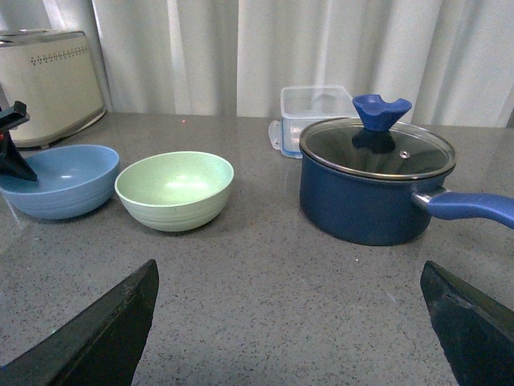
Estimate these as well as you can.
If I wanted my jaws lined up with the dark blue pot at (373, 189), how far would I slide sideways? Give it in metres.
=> 0.100 metres to the right.
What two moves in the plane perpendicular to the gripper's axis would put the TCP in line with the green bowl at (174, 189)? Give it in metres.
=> It's 0.117 metres to the left and 0.131 metres down in the gripper's frame.
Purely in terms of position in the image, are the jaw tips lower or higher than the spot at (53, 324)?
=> The jaw tips are higher in the image.
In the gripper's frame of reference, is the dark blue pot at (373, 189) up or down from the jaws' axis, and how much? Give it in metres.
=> You'd move 0.074 metres down.
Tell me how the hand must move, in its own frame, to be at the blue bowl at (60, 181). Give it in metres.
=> In the tool frame, the offset from the fingertips to the blue bowl at (60, 181) is 0.275 metres to the left, 0.127 metres down and 0.305 metres forward.
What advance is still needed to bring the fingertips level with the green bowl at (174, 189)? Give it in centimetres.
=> I'd say 29.0 centimetres.
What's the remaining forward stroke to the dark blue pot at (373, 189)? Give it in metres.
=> 0.187 metres more.
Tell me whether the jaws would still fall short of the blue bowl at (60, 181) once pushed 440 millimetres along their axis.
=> nope
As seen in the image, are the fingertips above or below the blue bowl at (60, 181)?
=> The fingertips appear below the blue bowl at (60, 181) in the image.
